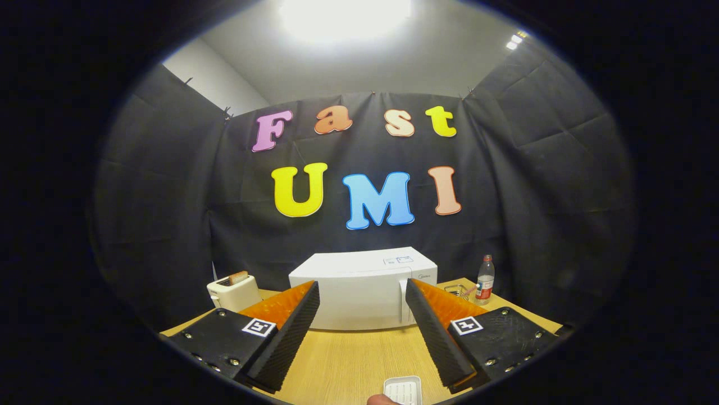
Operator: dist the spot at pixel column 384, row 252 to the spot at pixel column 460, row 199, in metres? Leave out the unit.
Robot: 0.581
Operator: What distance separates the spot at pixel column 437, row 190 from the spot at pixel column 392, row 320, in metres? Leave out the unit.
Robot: 0.749
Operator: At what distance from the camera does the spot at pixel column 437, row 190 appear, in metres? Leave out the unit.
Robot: 0.918
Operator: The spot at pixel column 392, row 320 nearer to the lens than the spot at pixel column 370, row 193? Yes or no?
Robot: Yes
